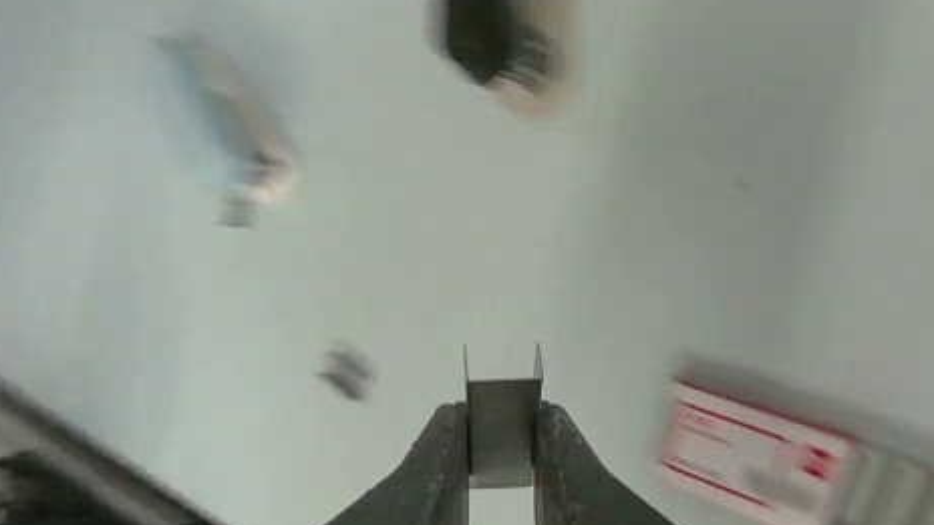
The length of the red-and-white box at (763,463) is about 6 centimeters.
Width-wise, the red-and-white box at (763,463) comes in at 4 centimeters.
